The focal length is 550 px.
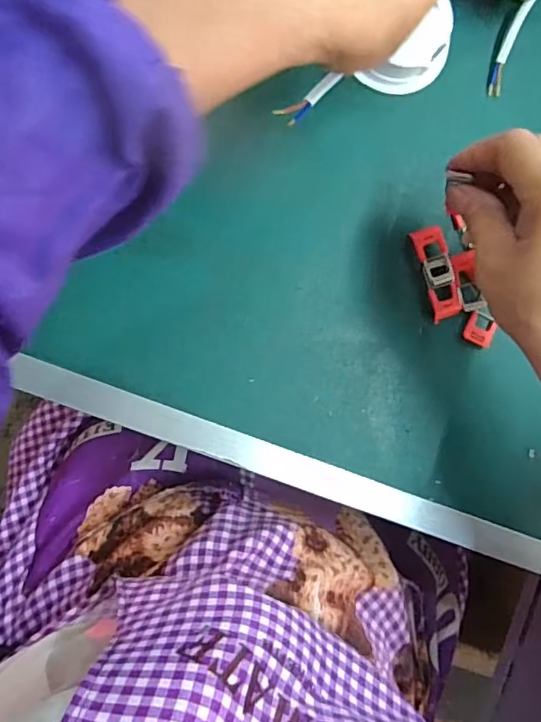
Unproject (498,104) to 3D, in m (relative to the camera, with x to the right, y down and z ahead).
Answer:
(0.149, -0.167, 0.360)

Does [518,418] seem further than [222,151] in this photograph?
Yes

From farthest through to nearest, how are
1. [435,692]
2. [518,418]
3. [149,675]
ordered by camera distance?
1. [435,692]
2. [518,418]
3. [149,675]

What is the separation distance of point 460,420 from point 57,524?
0.960ft

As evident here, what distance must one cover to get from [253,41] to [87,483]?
33.0 cm

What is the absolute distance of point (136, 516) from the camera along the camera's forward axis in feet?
1.319

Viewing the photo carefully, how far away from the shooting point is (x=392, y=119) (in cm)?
34.9

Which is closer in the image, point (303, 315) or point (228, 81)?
point (228, 81)

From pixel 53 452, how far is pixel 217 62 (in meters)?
0.361

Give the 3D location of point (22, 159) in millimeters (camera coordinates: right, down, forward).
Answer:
(-75, -61, 166)

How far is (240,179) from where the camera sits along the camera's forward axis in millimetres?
333

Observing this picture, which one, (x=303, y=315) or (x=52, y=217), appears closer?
(x=52, y=217)

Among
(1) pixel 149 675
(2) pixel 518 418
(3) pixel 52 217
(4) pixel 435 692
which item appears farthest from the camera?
(4) pixel 435 692

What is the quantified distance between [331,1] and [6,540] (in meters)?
0.418

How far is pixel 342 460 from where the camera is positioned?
0.346 metres

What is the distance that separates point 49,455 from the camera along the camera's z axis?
44.9 cm

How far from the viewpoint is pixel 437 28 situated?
335mm

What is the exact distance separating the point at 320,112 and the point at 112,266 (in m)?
0.160

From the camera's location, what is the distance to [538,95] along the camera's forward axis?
36.5cm

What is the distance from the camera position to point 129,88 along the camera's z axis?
6.33 inches

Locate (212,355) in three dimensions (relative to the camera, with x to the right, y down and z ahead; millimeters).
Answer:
(-36, -3, 341)

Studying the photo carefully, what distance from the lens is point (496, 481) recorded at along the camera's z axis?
36.1 centimetres
